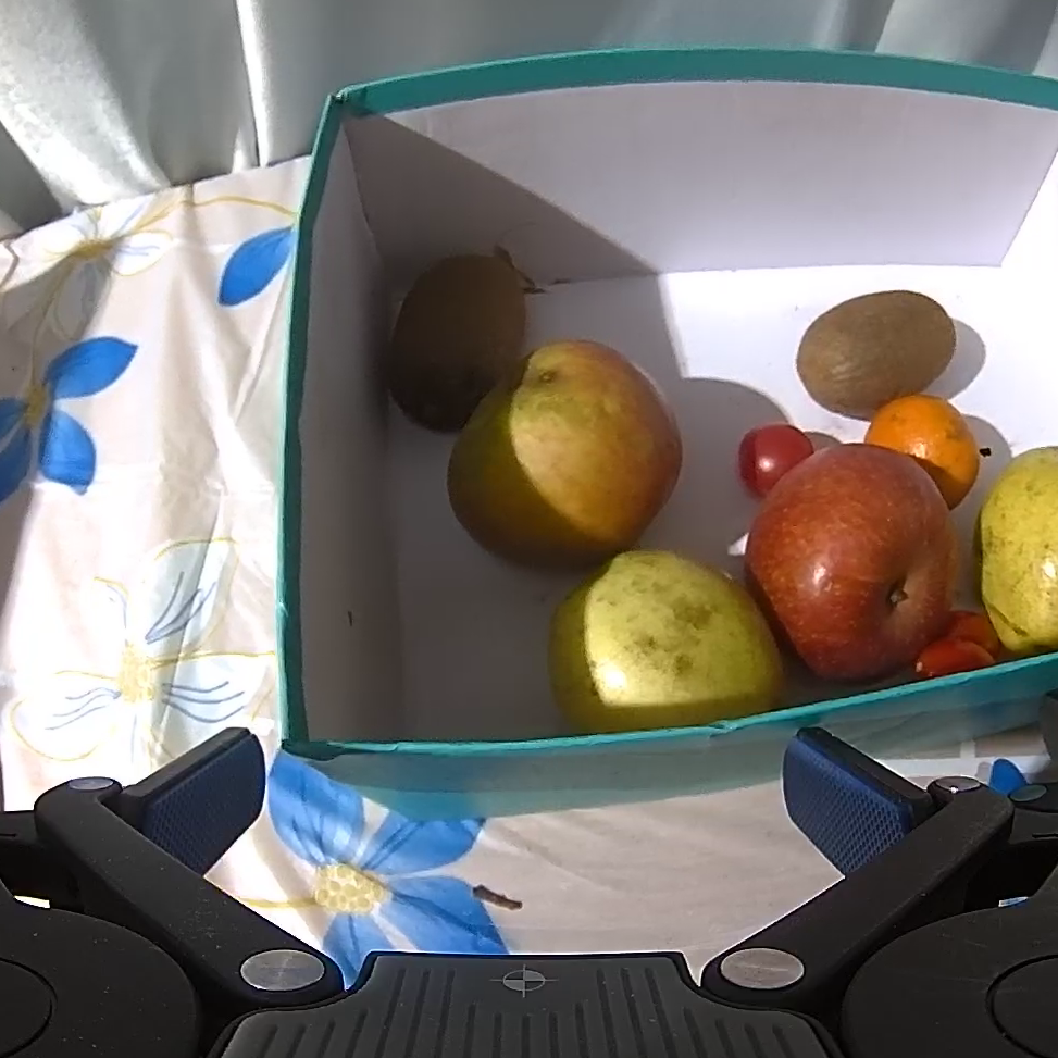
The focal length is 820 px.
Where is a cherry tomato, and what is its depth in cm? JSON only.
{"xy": [769, 450], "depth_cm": 25.6}
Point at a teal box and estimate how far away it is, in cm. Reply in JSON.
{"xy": [691, 204], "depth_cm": 28.4}
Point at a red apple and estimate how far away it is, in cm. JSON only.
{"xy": [854, 552], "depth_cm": 20.0}
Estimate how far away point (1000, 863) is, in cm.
8.0
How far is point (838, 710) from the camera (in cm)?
13.8
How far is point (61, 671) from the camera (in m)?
0.263
